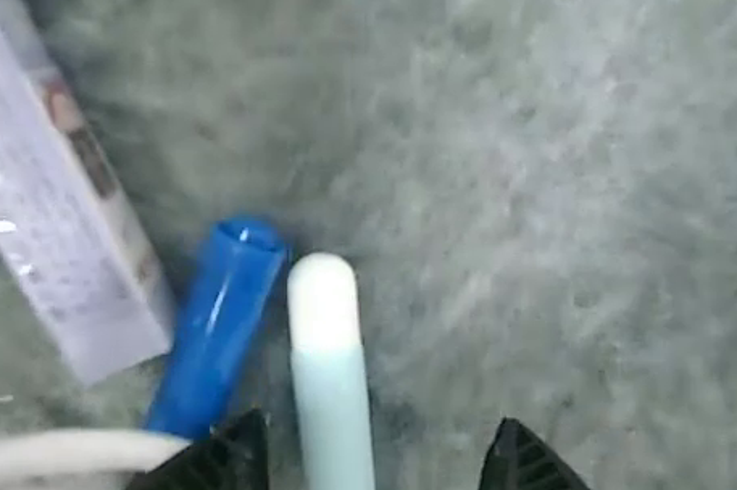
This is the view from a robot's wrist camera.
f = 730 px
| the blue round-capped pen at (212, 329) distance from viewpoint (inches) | 4.4 |
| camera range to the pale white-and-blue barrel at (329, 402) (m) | 0.119 |
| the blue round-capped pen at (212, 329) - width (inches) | 0.5 |
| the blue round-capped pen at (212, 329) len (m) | 0.037 |
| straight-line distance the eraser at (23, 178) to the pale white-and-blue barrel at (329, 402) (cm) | 5.7 |
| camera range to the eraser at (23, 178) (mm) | 100 |
